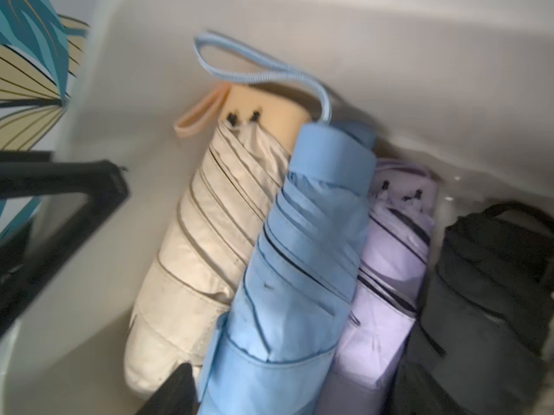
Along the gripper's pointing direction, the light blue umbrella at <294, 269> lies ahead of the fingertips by 0.04 metres.
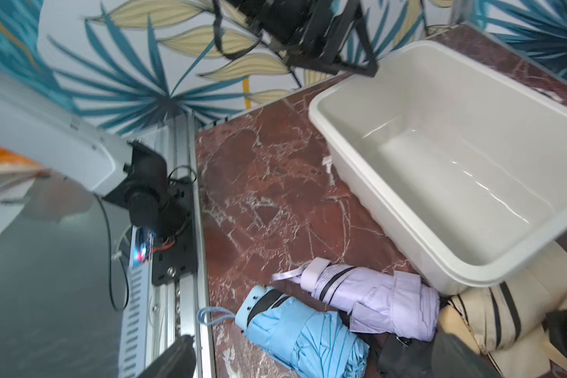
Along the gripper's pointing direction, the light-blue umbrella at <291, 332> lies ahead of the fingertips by 0.15 metres.
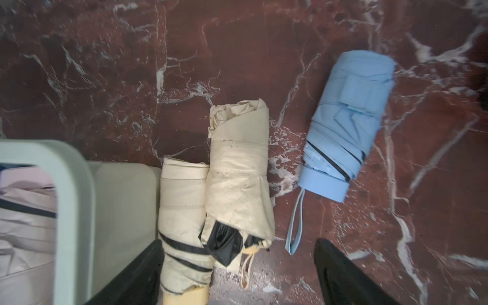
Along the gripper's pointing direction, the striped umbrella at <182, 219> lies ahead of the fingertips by 0.08 metres.
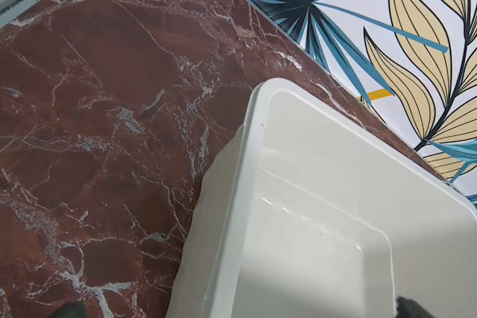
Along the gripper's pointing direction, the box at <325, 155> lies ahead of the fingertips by 0.20 metres.
